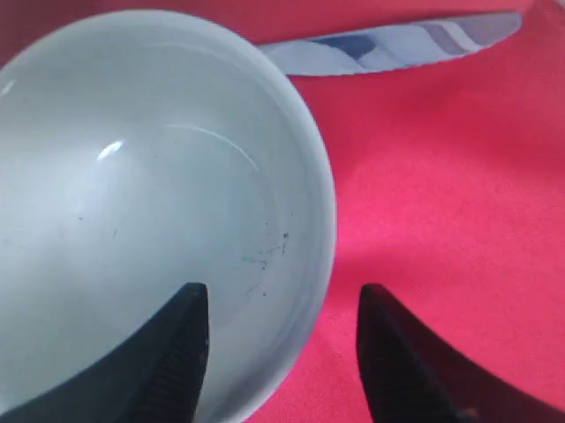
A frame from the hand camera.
Query: Would the white bowl located at [142, 203] be cut away before the middle if you cropped the photo bit by bit from its right side?
Result: no
Query: Which way should I slide the crop box to centre the red cloth located at [441, 176], right or left?
Result: right
